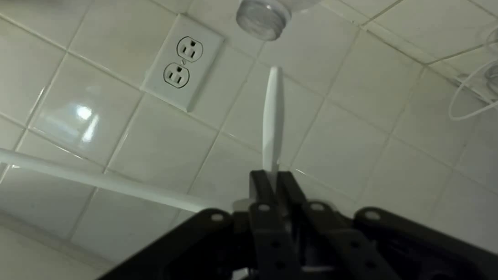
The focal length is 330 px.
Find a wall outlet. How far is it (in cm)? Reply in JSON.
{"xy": [182, 61], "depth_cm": 44.0}
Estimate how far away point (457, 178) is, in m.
0.493
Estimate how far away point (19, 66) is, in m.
0.423
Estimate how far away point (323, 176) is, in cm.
47.0
